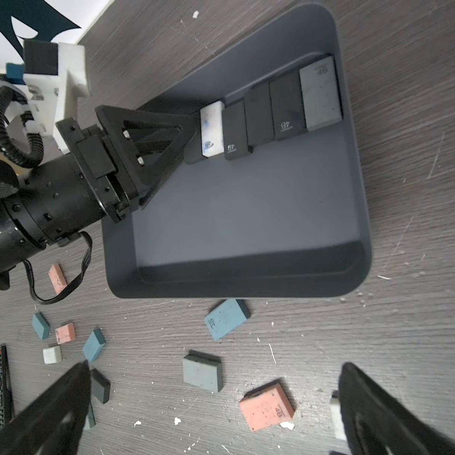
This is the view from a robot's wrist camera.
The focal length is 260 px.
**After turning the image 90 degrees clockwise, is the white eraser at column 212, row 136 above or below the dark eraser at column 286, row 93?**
above

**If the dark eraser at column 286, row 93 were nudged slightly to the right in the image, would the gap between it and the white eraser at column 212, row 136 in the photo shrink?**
no

